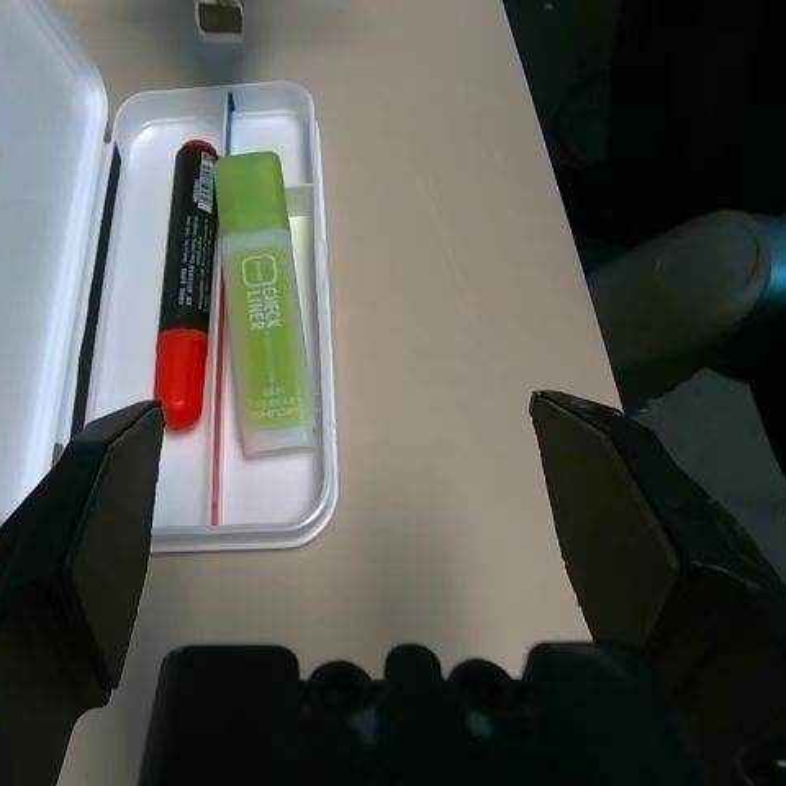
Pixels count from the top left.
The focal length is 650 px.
gripper aperture needed for the light-green stick?
[A] 2.6 centimetres
[B] 1.2 centimetres
[C] 11.8 centimetres
[D] 5.5 centimetres
Answer: [A]
What's the grasp width for the red marker (centimeters)?
Answer: 1.7 centimetres.
How far from the camera would you say the red marker is?
[A] 45.2 centimetres
[B] 5.8 centimetres
[C] 22.8 centimetres
[D] 11.5 centimetres
Answer: [C]
